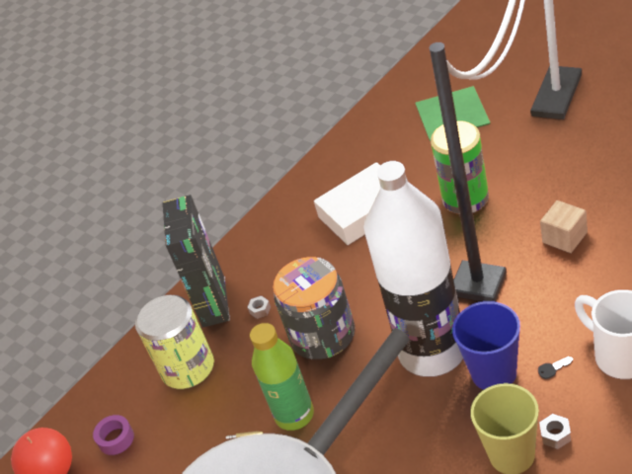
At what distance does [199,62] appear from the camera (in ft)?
11.87

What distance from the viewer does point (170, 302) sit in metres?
1.46

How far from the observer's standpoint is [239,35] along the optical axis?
3.68 meters

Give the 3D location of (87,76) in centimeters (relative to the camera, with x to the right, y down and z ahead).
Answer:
(-73.7, -51.7, 370.1)

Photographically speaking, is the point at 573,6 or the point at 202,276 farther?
the point at 573,6

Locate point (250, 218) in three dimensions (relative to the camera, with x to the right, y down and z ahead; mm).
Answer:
(-97, -27, 1702)

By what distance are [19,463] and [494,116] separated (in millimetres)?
853

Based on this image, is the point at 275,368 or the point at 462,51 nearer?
the point at 275,368

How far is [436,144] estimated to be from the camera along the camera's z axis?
5.058 ft

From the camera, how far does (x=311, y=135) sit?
325.1 centimetres

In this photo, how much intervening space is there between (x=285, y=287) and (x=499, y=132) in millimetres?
471

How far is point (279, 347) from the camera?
4.386 feet

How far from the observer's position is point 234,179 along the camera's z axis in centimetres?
319.2

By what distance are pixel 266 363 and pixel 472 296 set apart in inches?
12.36

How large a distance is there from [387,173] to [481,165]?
35.5 cm

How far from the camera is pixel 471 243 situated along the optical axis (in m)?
1.45
